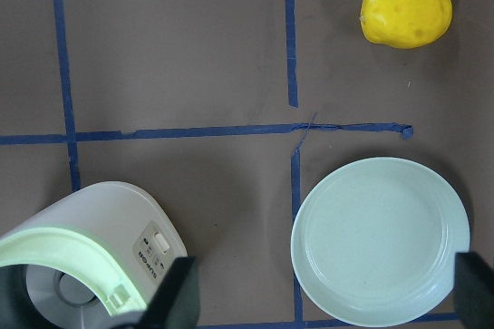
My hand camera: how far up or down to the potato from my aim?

Up: 127 millimeters.

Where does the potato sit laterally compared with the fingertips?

Right: 97 millimeters.

